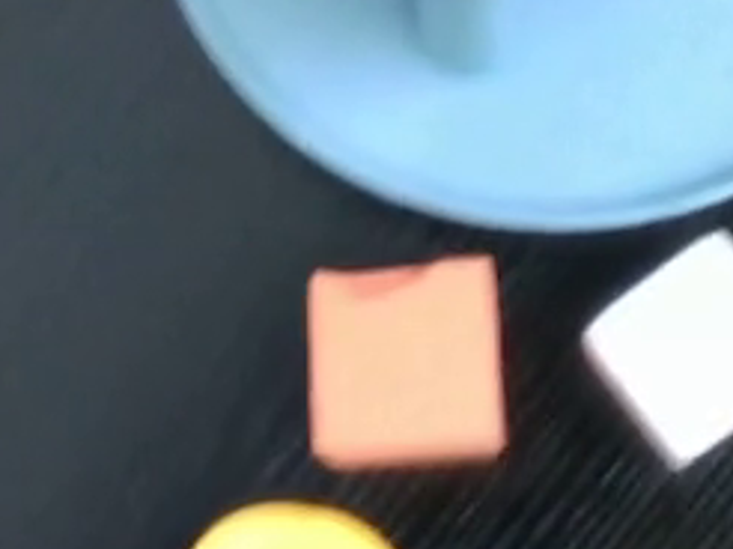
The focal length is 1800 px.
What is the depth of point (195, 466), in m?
0.383
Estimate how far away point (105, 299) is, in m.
0.395
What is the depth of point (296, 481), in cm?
37.8
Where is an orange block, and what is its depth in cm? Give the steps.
Location: (403, 338)
Edge pixels: (398, 270), (410, 464)
Apparent span = √((410 − 398)² + (464 − 270)²) = 194 px
Physical span ≈ 3.7 cm
Distance from the camera = focal length × physical span ÷ apparent span = 1800 × 3.7 ÷ 194 = 34.3 cm
